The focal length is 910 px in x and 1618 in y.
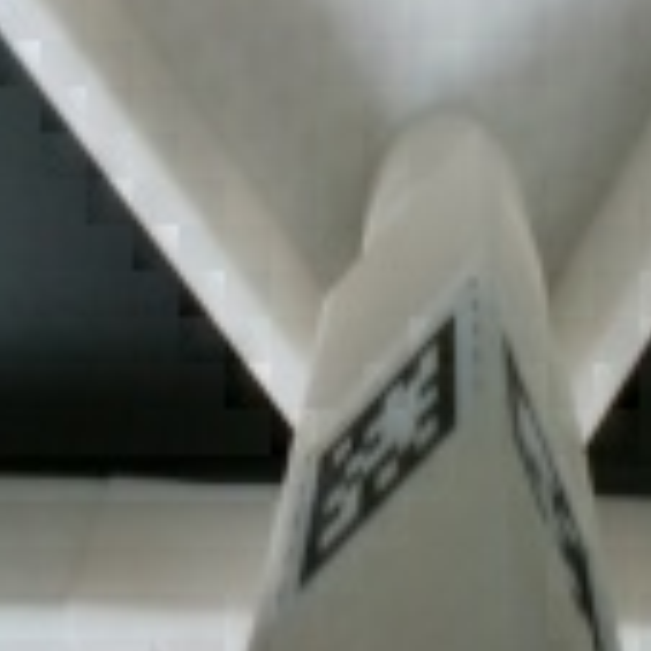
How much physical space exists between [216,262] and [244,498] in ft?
0.117

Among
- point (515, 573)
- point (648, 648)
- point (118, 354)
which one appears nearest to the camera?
point (515, 573)

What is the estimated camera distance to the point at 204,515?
18.5 centimetres

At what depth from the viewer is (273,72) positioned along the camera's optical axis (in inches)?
6.83

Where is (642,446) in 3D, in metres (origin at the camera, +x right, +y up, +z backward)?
(0.067, -0.014, -0.188)

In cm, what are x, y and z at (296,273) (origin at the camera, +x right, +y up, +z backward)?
(-0.6, 0.6, -18.0)

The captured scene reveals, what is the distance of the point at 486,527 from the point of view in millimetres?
80

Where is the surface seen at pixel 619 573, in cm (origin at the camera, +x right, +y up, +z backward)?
(5.9, -2.8, -17.6)

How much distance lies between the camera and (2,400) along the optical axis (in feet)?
0.636

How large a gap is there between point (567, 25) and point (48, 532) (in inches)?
4.49

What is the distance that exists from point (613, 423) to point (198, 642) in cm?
8.8

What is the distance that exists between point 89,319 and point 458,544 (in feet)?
0.405

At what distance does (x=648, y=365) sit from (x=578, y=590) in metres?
0.110

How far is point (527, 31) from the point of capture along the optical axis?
169 mm

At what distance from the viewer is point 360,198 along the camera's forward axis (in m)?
0.178

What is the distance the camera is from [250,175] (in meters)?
0.178

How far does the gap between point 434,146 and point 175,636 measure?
0.070 metres

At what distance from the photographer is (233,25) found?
0.565 ft

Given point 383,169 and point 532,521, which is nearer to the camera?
point 532,521

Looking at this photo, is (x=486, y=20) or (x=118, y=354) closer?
(x=486, y=20)

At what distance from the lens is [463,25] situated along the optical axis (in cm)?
17.0

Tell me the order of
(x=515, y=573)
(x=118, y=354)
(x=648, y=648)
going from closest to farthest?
(x=515, y=573) → (x=648, y=648) → (x=118, y=354)

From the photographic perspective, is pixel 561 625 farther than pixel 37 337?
No
